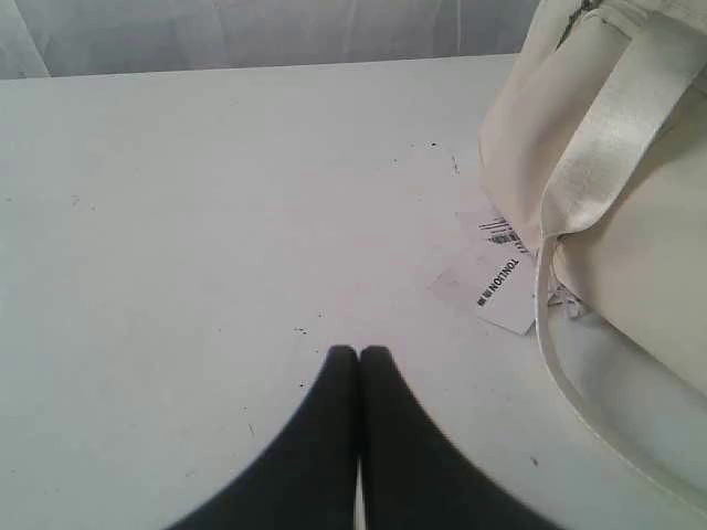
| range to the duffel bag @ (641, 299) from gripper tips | 21 cm |
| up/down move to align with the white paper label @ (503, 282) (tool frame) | Down 7 cm |
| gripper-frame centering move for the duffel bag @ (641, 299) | Right 14 cm, down 5 cm |
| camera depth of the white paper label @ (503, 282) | 34 cm |
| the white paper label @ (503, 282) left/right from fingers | Right 9 cm |
